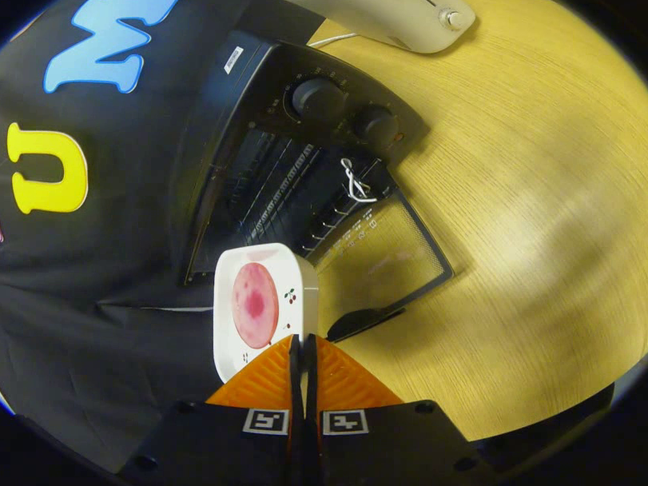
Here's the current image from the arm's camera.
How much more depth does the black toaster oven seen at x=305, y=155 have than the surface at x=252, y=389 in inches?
9.8 in
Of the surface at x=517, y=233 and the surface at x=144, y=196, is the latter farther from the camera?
yes
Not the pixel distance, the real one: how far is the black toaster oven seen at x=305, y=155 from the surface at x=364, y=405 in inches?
13.2 in
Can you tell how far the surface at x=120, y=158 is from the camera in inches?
17.5 in
